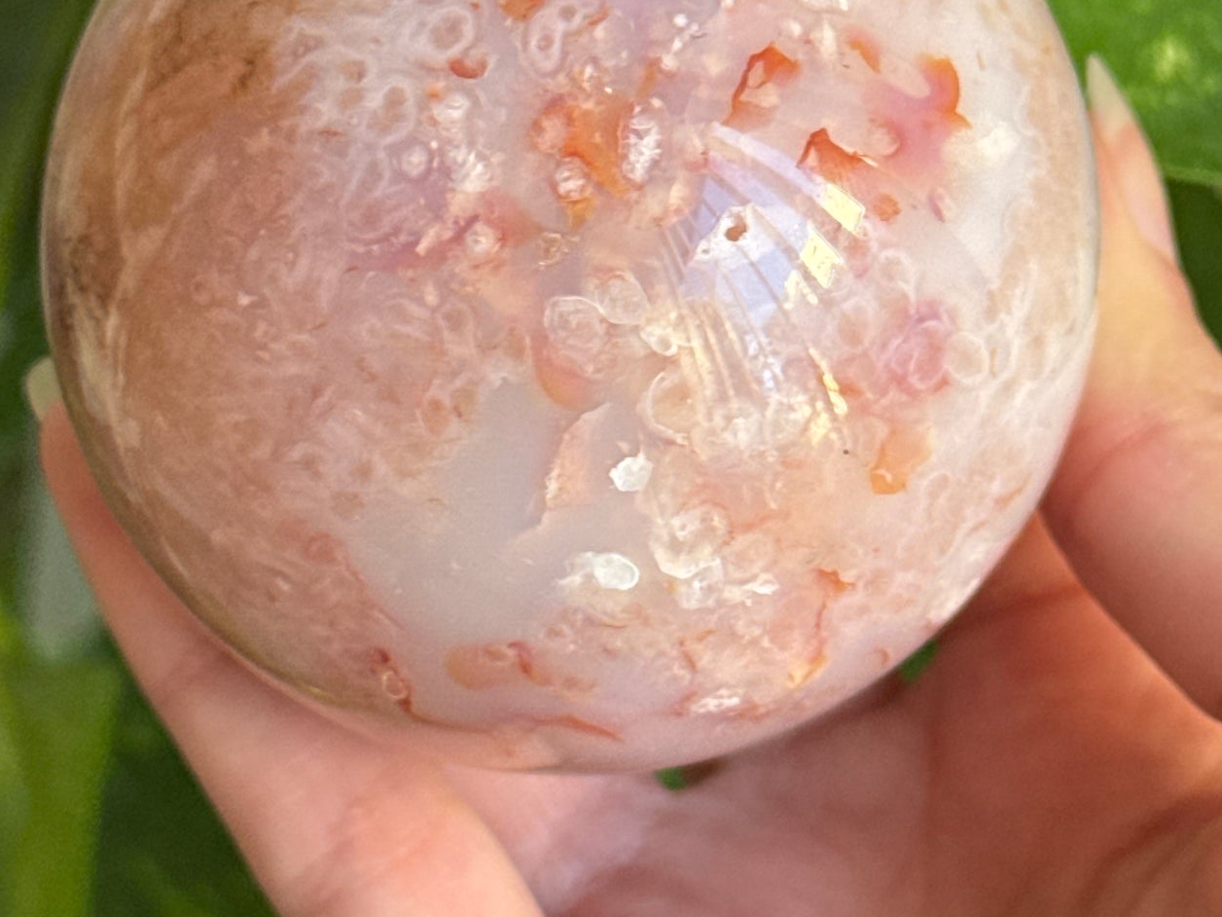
- measured depth of the peachy pink sphere at (575, 240): 15 cm
